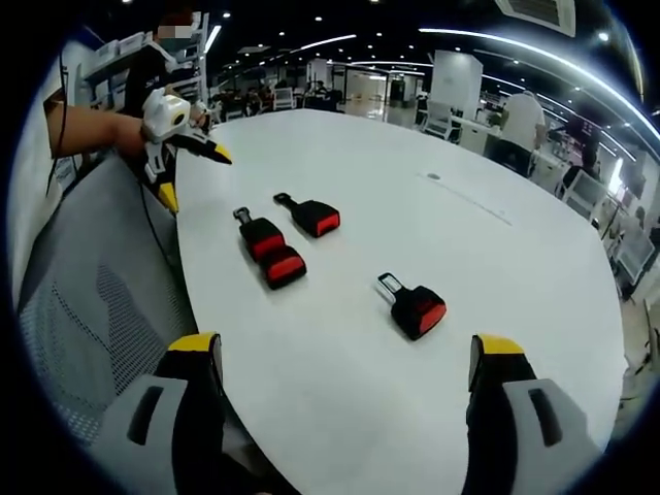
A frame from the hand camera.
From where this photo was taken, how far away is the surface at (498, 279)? Roughly 29.1 centimeters.
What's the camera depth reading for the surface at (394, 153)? I'd say 74.6 centimeters.
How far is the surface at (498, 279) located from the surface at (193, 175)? Just about 81.3 centimeters.
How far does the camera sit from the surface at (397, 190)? Looks like 50.7 centimeters.
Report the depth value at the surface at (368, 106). About 459.1 centimeters from the camera.
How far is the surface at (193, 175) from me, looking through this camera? It's roughly 54.8 centimeters from the lens.
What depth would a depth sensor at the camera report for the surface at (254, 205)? The depth is 41.9 centimeters.
